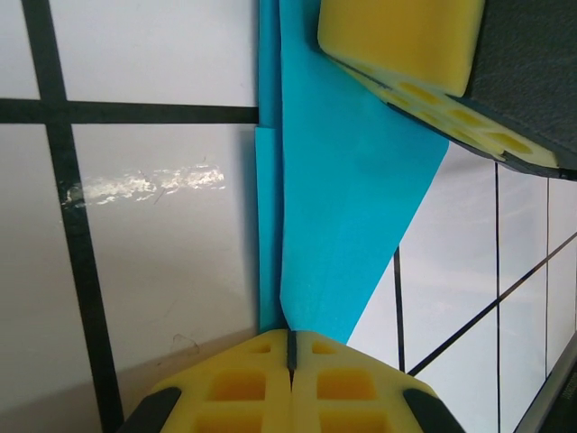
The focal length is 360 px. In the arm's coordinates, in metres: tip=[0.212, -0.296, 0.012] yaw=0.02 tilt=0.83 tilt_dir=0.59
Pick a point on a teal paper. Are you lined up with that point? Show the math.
Teal paper: pixel (361, 164)
Going straight down, the gripper lands at: (281, 344)
Gap right in the image: about 0.029 m
Gap up in the image: about 0.049 m
Image right, in the arm's axes = (cos(yaw), sin(yaw)) = (cos(0.02), sin(0.02)) = (1.000, 0.020)
Image up, in the arm's axes = (-sin(yaw), cos(yaw)) = (-0.020, 1.000)
Move = gap right * image right + gap up * image up = 0.029 * (1.000, 0.020) + 0.049 * (-0.020, 1.000) = (0.028, 0.050) m
Target = tip + move = (0.212, -0.296) + (0.028, 0.050) = (0.240, -0.246) m
Length of the move = sqrt(0.028^2 + 0.050^2) = 0.057 m
Lined up (within 0.02 m)? 0.057 >= 0.02, so no
